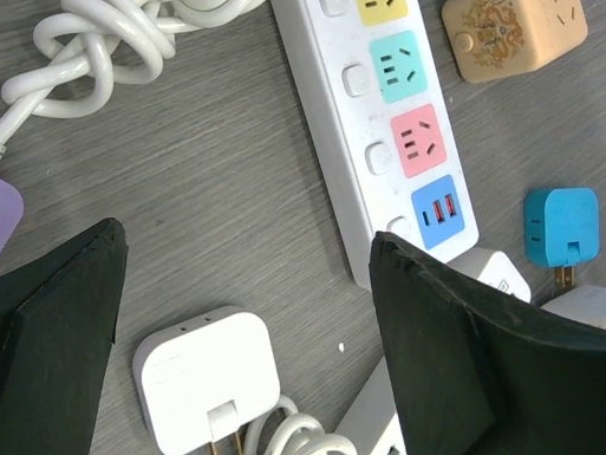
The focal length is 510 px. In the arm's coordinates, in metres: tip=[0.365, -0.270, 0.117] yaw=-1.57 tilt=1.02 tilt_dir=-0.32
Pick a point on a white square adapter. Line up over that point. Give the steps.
White square adapter: pixel (203, 363)
Spot straight below the gripper: (149, 228)
Error right in the image ≈ 0.023 m
Error up in the image ≈ -0.062 m
Image right, in the arm's axes = (cos(yaw), sin(yaw)) = (cos(-1.57), sin(-1.57)) = (0.001, -1.000)
Image up, in the arm's axes = (-sin(yaw), cos(yaw)) = (1.000, 0.001)
Move = error right × image right + error up × image up = 0.023 × (0.001, -1.000) + (-0.062) × (1.000, 0.001) = (-0.062, -0.023) m
New position = tip + move = (0.365, -0.270) + (-0.062, -0.023) = (0.303, -0.293) m
Length of the move = √((-0.062)² + (-0.023)²) = 0.066 m
Already lined up (within 0.02 m)? 0.066 ≥ 0.02, so no
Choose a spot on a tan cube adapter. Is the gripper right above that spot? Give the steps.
Tan cube adapter: pixel (516, 24)
Spot straight below the gripper: (149, 228)
Error right in the image ≈ 0.196 m
Error up in the image ≈ 0.115 m
Image right, in the arm's axes = (cos(yaw), sin(yaw)) = (cos(-1.57), sin(-1.57)) = (0.001, -1.000)
Image up, in the arm's axes = (-sin(yaw), cos(yaw)) = (1.000, 0.001)
Move = error right × image right + error up × image up = 0.196 × (0.001, -1.000) + 0.115 × (1.000, 0.001) = (0.115, -0.196) m
New position = tip + move = (0.365, -0.270) + (0.115, -0.196) = (0.480, -0.466) m
Length of the move = √(0.115² + (-0.196)²) = 0.227 m
Lined up (within 0.02 m)? 0.227 ≥ 0.02, so no
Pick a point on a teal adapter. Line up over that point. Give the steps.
Teal adapter: pixel (561, 209)
Spot straight below the gripper: (149, 228)
Error right in the image ≈ 0.293 m
Error up in the image ≈ 0.010 m
Image right, in the arm's axes = (cos(yaw), sin(yaw)) = (cos(-1.57), sin(-1.57)) = (0.001, -1.000)
Image up, in the arm's axes = (-sin(yaw), cos(yaw)) = (1.000, 0.001)
Move = error right × image right + error up × image up = 0.293 × (0.001, -1.000) + 0.010 × (1.000, 0.001) = (0.010, -0.293) m
New position = tip + move = (0.365, -0.270) + (0.010, -0.293) = (0.375, -0.563) m
Length of the move = √(0.010² + (-0.293)²) = 0.293 m
Already lined up (within 0.02 m)? 0.293 ≥ 0.02, so no
